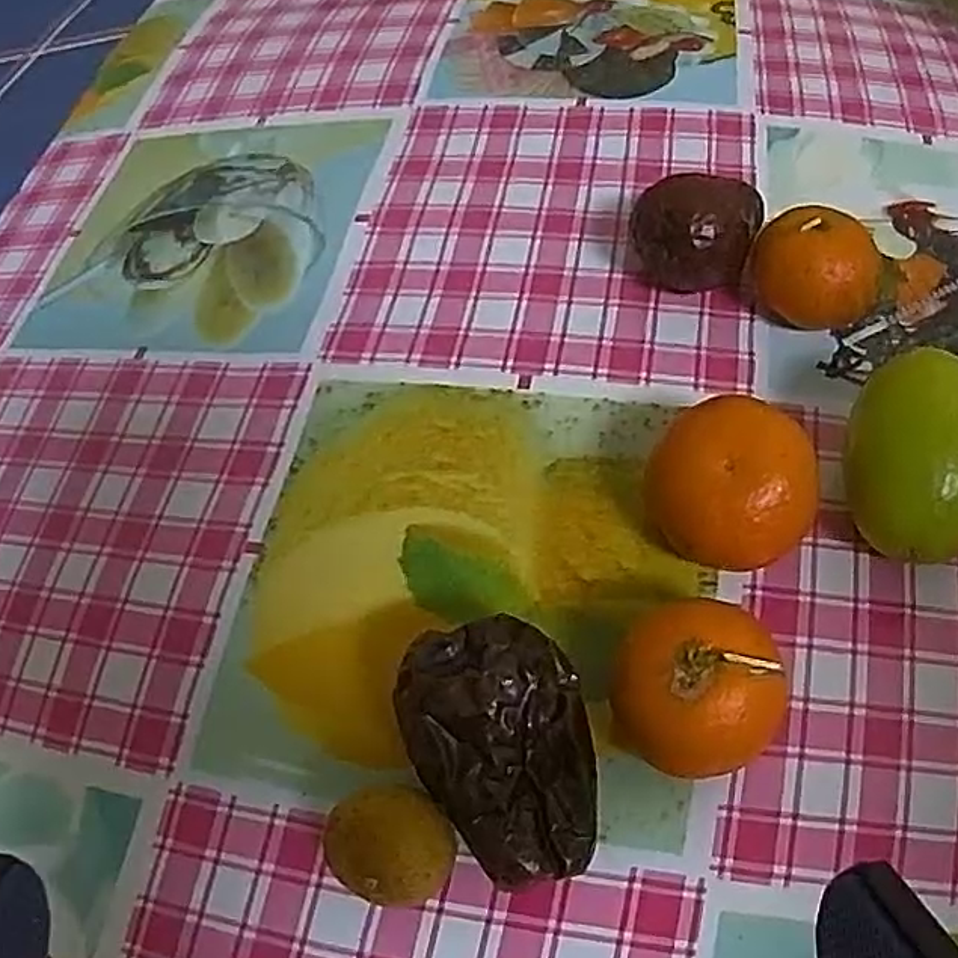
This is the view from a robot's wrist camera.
At a 2cm opening, is the wrinkled dark fruit @ 488,702 narrow enough for the gripper fingers? Reply YES or NO.
Answer: NO
The wrinkled dark fruit @ 488,702: which way does the orange @ 730,477 have to move to get there, right or left?
Answer: Left
To land on the wrinkled dark fruit @ 488,702, should the orange @ 730,477 move up or down on screen?
Answer: Down
